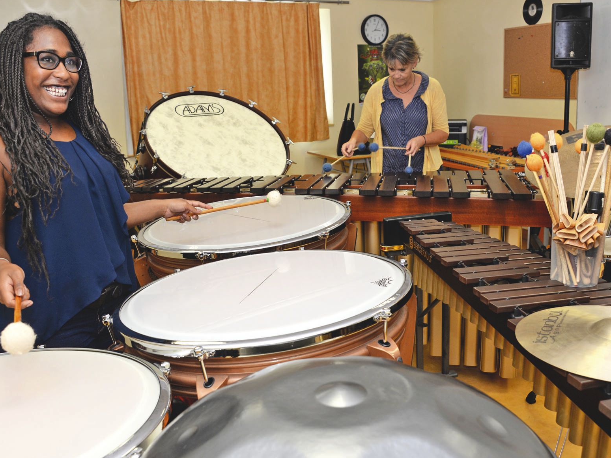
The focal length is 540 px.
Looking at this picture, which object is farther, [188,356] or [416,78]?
[416,78]

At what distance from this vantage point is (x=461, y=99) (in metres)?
6.32

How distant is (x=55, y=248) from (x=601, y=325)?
4.27 feet

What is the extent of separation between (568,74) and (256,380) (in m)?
4.29

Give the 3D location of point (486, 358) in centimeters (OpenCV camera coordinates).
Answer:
(86, 61, 251)

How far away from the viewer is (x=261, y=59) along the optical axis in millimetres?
6180

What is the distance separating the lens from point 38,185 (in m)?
1.36

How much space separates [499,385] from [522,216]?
0.90 m

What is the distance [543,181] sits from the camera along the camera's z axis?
1.54 meters

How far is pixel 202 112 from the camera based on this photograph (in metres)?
3.85

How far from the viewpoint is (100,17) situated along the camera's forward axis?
575 centimetres

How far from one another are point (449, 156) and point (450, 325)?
337 cm

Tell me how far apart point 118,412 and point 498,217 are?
1885 mm

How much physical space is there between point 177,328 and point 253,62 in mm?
5334

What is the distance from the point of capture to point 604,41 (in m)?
4.13

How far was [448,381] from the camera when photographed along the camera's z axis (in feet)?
2.30

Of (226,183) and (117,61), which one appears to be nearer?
(226,183)

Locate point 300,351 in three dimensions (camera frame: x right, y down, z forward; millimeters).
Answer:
(-11, 275, 1204)

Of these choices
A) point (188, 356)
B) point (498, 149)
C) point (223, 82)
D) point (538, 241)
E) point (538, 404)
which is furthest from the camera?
point (223, 82)

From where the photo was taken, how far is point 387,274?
1518 millimetres

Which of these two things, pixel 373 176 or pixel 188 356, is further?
pixel 373 176

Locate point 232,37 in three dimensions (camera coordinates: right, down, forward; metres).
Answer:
(-0.81, -2.14, 6.05)

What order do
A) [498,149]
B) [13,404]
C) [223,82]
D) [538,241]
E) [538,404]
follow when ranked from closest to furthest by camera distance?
[13,404] → [538,404] → [538,241] → [498,149] → [223,82]
